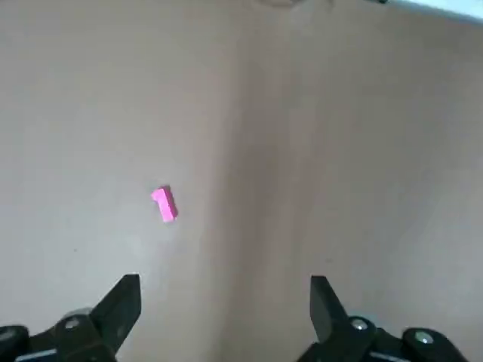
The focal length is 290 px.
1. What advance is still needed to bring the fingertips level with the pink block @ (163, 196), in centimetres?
17.7 cm
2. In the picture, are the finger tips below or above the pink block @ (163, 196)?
below
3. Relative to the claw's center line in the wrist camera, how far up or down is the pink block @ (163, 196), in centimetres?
1.5 cm up
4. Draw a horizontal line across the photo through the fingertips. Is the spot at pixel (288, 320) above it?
no
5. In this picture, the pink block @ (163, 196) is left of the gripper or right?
left
